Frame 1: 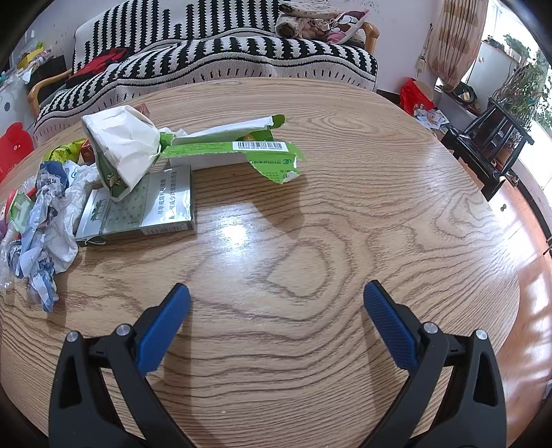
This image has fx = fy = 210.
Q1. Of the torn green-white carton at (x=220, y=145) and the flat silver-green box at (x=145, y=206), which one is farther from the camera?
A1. torn green-white carton

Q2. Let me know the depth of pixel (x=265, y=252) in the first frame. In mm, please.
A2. 133

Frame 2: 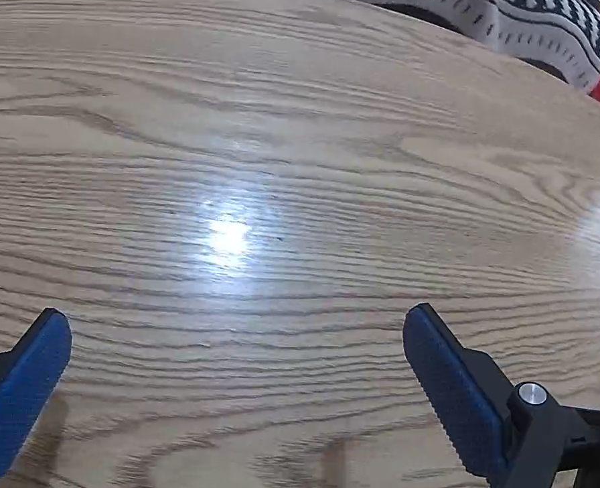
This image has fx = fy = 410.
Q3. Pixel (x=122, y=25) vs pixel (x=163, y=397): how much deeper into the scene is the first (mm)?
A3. 98

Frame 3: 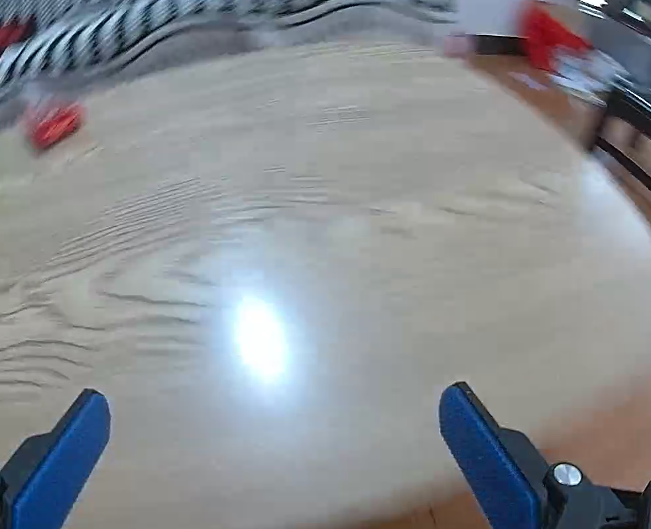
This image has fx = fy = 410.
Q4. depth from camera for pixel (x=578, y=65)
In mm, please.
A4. 1609

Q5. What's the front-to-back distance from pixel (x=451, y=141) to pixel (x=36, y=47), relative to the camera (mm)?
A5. 415

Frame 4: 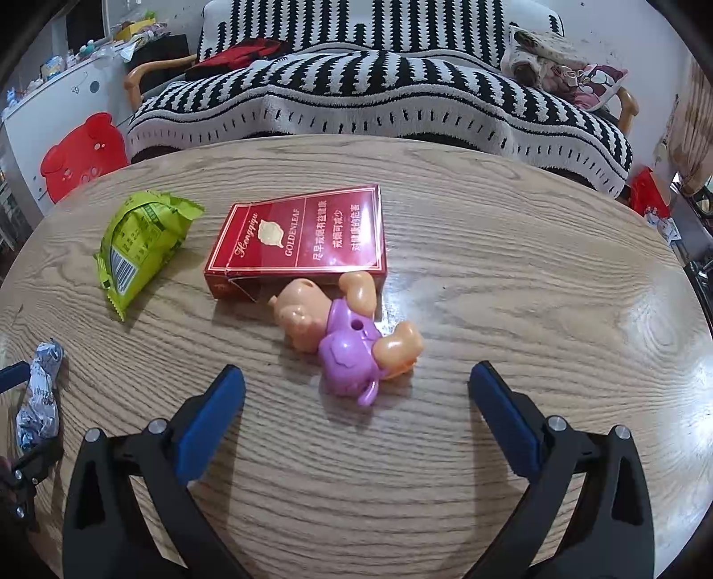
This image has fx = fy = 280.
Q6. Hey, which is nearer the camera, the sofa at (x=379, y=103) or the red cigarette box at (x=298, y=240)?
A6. red cigarette box

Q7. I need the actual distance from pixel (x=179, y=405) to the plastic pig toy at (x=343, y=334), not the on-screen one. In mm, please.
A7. 91

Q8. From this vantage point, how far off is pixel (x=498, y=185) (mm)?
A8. 209

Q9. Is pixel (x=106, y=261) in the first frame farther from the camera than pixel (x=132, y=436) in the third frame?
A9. No.

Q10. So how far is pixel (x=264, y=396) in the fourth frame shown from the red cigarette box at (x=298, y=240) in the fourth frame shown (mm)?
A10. 74

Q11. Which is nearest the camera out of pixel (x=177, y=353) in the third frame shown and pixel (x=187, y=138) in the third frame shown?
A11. pixel (x=177, y=353) in the third frame shown

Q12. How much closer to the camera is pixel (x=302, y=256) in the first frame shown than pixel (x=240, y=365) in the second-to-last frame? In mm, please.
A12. 51

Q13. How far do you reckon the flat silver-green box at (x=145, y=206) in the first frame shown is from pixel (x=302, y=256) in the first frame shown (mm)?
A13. 114

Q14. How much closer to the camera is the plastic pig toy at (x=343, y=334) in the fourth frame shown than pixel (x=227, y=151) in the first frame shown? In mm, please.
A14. 44

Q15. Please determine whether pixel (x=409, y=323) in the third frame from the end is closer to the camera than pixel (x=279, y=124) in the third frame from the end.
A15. Yes.

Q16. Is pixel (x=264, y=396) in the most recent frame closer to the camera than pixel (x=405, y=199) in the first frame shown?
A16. Yes.

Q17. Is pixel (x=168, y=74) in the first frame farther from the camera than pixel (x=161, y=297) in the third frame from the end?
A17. Yes.

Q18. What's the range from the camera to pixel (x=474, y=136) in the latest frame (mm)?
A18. 525

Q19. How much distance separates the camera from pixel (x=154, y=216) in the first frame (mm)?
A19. 125

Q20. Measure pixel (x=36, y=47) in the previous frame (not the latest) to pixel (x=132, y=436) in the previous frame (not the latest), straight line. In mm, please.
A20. 1065

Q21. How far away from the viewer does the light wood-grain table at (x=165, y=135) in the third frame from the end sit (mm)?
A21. 194

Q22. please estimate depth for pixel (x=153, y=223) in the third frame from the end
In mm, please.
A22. 168

